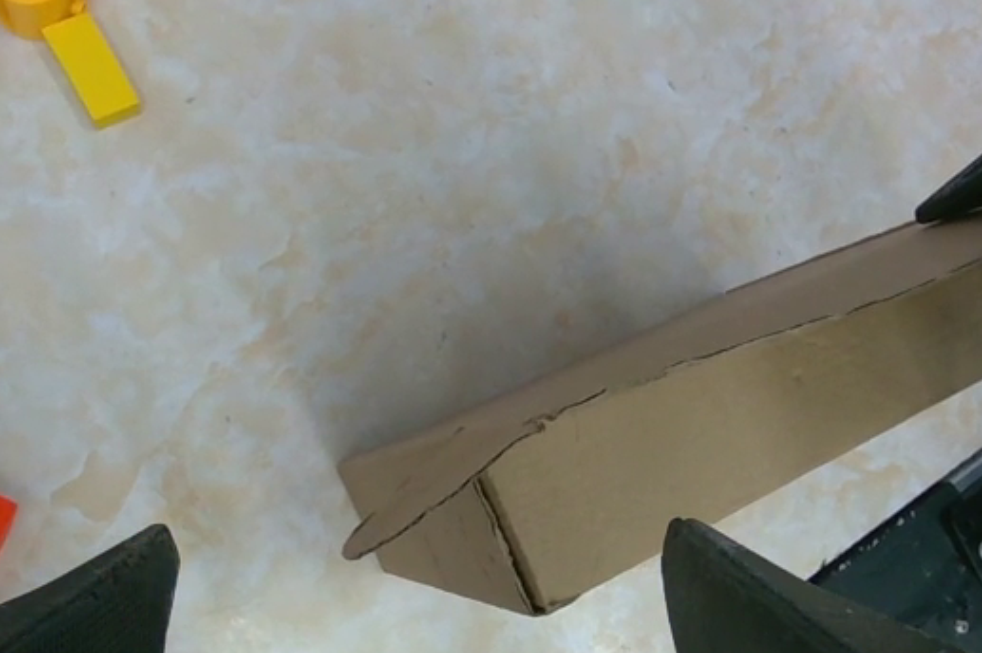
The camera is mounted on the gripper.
<question>Compute the lateral displacement of the cardboard at column 519, row 502 from the center of the fingertips.</question>
<answer>Right 1.1 in.</answer>
